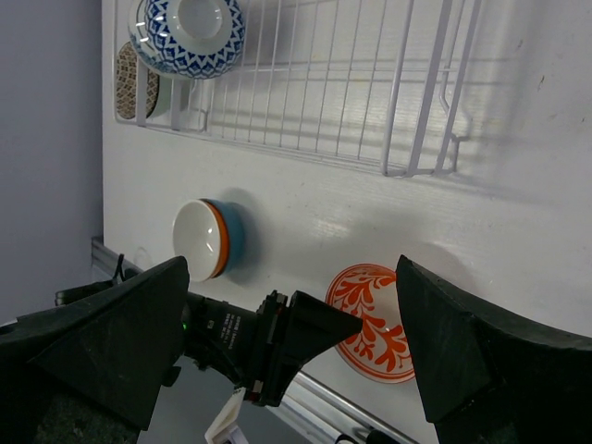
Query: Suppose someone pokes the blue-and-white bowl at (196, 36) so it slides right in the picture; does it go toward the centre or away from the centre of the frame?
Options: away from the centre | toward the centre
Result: toward the centre
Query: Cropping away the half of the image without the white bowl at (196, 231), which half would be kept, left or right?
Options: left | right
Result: left
